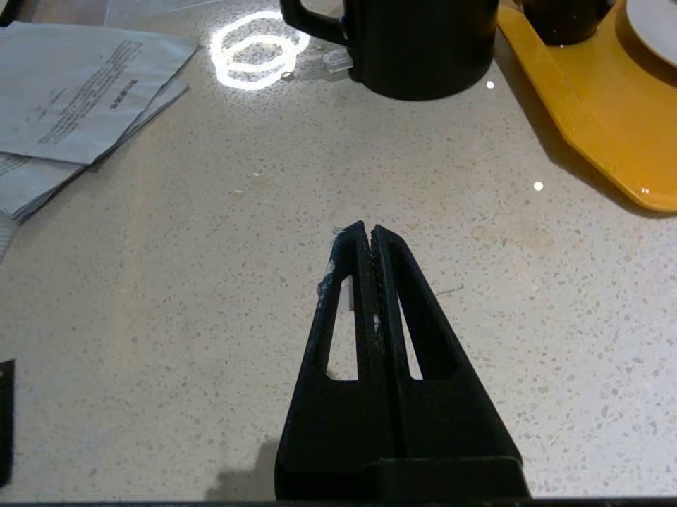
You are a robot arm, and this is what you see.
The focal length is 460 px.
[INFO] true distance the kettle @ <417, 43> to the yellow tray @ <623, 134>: 180 mm
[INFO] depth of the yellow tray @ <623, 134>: 369 mm
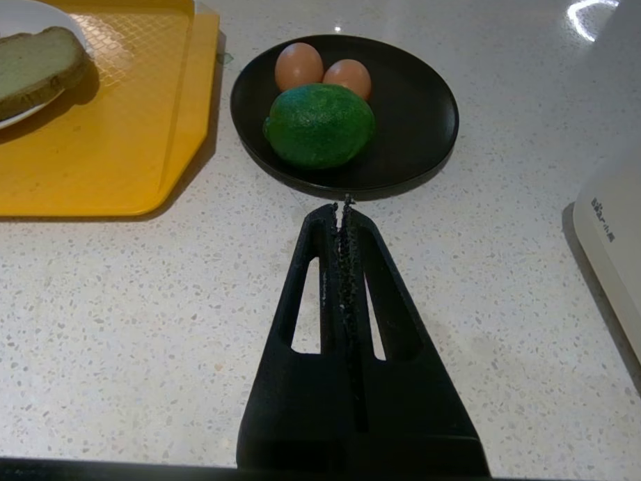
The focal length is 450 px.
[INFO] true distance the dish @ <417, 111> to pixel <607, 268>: 201 mm
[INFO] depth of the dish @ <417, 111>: 412 mm
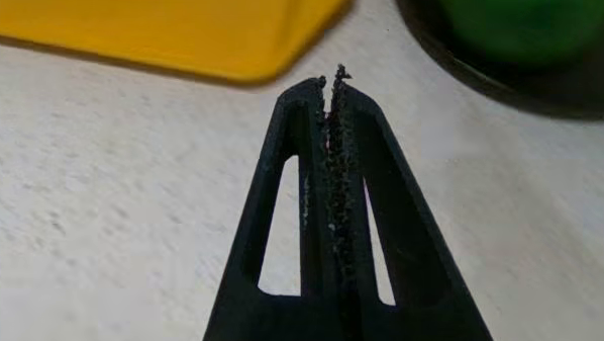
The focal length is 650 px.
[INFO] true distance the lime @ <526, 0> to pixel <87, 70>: 229 mm
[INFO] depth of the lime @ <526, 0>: 313 mm
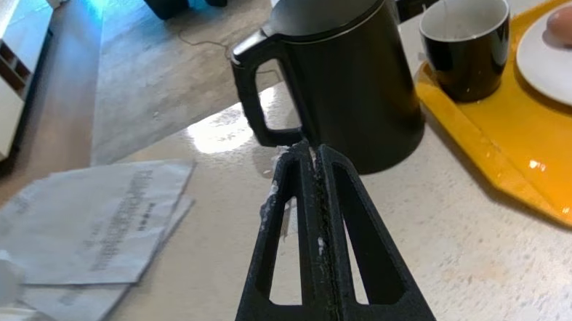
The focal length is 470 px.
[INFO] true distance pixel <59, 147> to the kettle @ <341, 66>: 2562 mm
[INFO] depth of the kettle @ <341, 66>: 456 mm
